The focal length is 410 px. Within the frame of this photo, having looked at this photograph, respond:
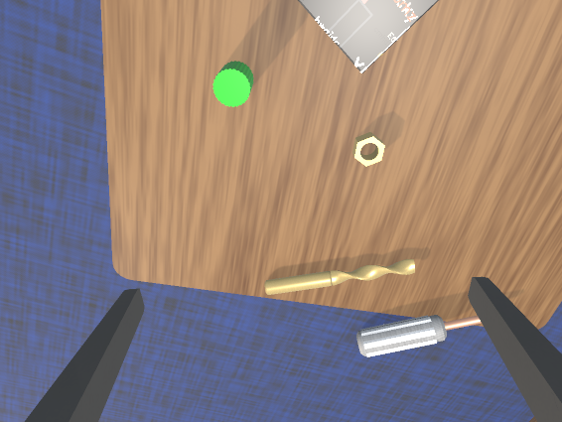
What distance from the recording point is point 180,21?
0.820 feet

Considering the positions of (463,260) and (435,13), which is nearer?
(435,13)

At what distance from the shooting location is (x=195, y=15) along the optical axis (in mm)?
248

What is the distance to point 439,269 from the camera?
1.116 ft

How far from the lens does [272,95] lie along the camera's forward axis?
0.890ft

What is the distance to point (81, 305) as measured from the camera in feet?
1.20

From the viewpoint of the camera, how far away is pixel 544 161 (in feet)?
0.95

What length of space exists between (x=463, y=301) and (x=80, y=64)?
35.2 cm

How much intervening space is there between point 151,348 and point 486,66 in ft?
1.20

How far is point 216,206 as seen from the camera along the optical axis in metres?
0.31

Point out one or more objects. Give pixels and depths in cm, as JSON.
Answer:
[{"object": "cap", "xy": [233, 83], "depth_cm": 24.1}, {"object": "screwdriver", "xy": [407, 334], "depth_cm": 35.0}, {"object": "nut", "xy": [372, 156], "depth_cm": 28.5}]

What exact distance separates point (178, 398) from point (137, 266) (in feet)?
0.57

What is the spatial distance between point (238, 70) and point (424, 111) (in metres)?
0.13

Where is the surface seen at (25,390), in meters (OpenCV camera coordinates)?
(-0.263, 0.185, 0.423)

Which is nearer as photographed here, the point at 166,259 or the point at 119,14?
the point at 119,14

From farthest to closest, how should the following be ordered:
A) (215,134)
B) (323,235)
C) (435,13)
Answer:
(323,235) > (215,134) > (435,13)

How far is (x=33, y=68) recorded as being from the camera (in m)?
0.27

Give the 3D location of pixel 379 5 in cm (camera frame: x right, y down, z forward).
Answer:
(4.6, -9.6, 18.9)
